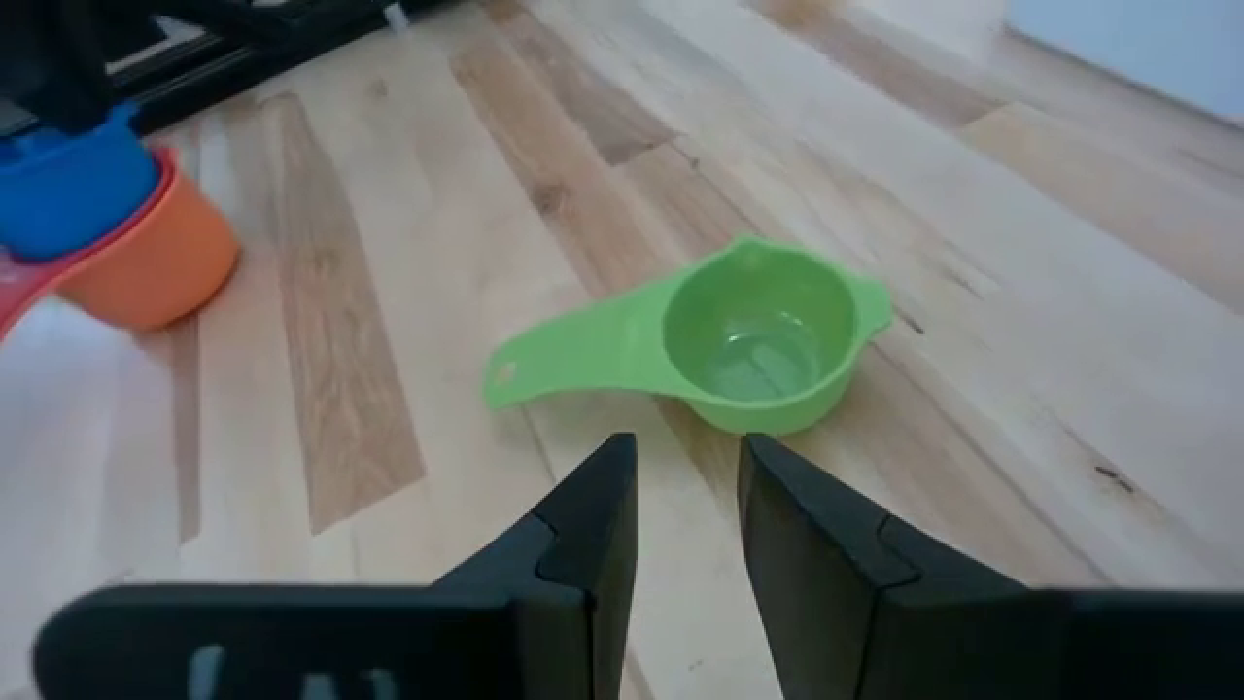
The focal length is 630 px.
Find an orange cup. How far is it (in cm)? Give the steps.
Position in the image: (158, 273)
Endpoints: (112, 324), (204, 199)
Apparent size = sqrt((204 - 112)^2 + (324 - 199)^2) = 155 px
Physical size ≈ 7.5 cm
Distance = focal length * physical size / apparent size = 630 * 7.5 / 155 = 30.5 cm
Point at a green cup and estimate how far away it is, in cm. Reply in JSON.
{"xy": [735, 337], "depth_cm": 23.0}
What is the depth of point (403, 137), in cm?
38.4
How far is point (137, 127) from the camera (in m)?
0.467
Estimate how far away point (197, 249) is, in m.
0.311
